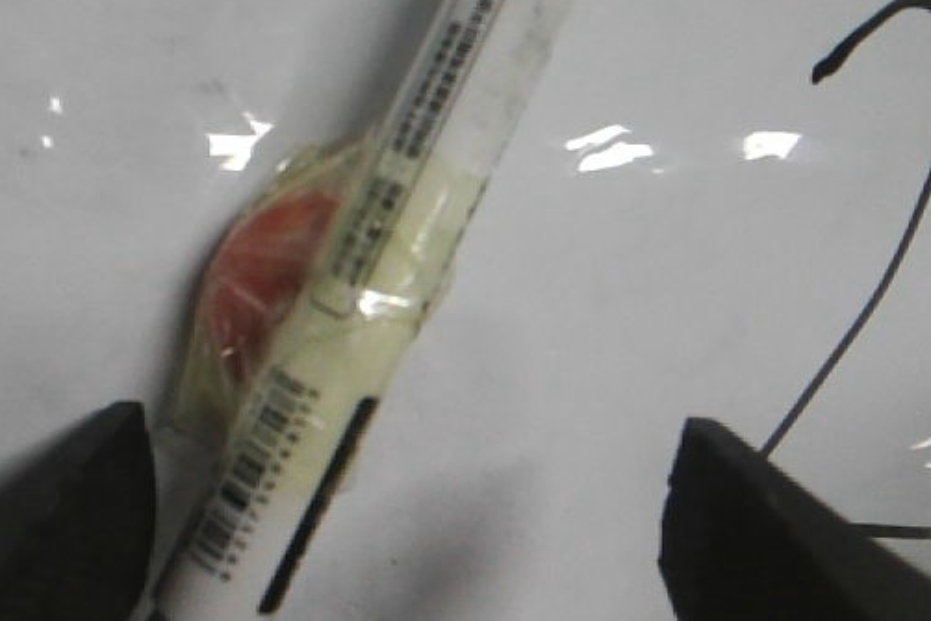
Q: Looking at this frame, how far are the fingertips from the marker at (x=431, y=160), in cm? Return JSON.
A: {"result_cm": 4.2}
